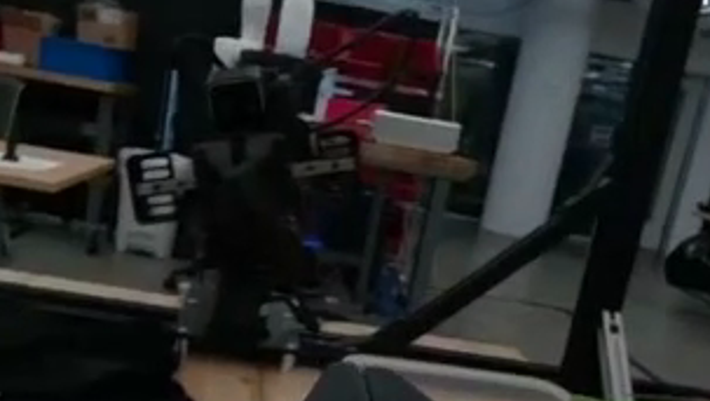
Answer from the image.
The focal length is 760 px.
1. How far does pixel 591,195 lie from the point of view of this shot, in cm?
78.2
2. Which one is more distant from the lens: pixel 383,280 or pixel 62,284?
pixel 383,280
3. Quick sanity check: pixel 256,336 more than 100 cm out from the camera?
No.
4. Need depth of pixel 371,343 from the camera. Give it in cm.
78.0
